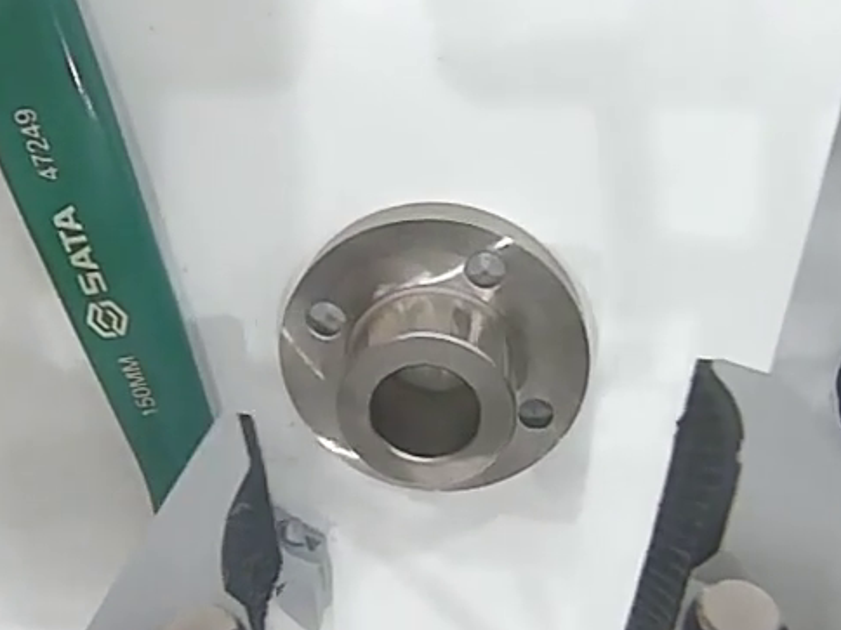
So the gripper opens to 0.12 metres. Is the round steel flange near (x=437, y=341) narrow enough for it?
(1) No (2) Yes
2
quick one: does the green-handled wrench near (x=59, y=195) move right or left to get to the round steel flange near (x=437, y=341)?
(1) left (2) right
2
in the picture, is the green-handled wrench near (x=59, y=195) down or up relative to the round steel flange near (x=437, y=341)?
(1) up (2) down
1
